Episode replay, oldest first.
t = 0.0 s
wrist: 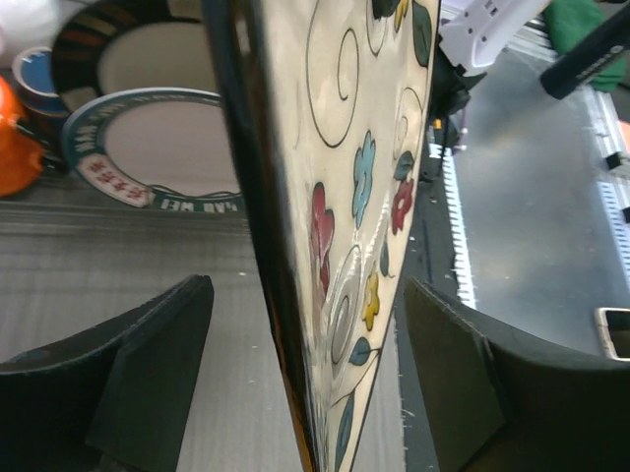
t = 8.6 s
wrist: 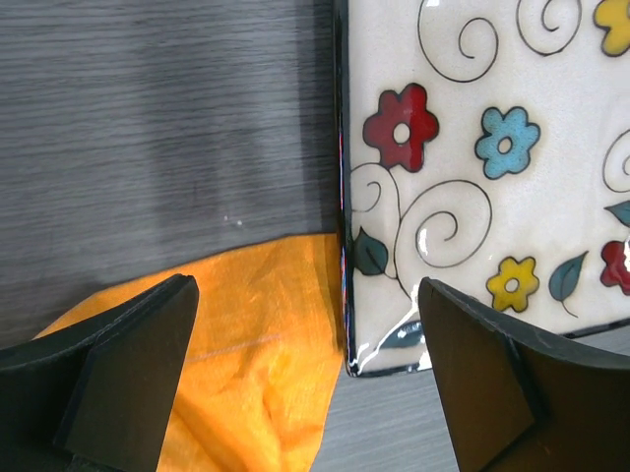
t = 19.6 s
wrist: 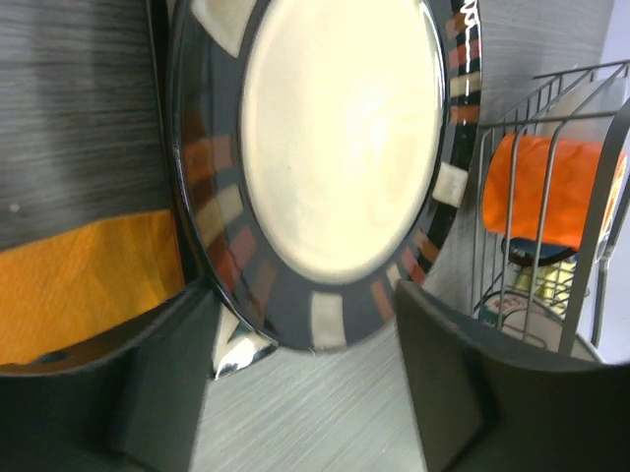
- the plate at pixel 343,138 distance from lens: 0.19 m.
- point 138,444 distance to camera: 0.08 m.
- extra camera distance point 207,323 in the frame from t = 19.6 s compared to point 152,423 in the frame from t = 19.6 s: 0.04 m.
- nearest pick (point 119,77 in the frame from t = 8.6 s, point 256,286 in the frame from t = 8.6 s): Point 119,77 in the frame from t = 8.6 s.
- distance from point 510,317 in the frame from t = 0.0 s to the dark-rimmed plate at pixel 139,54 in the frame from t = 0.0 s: 0.54 m.
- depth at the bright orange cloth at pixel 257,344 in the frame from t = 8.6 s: 0.18 m.
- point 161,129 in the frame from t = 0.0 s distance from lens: 0.30 m.
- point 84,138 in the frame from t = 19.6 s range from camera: 0.13 m.
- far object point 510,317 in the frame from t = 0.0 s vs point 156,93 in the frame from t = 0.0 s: Point 510,317 in the frame from t = 0.0 s.
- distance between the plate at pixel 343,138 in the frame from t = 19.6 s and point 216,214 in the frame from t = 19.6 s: 0.09 m.
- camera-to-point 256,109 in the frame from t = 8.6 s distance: 0.17 m.
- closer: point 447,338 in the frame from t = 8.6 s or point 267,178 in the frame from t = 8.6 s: Point 447,338 in the frame from t = 8.6 s.
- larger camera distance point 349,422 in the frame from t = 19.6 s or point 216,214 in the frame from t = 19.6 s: Point 349,422 in the frame from t = 19.6 s.
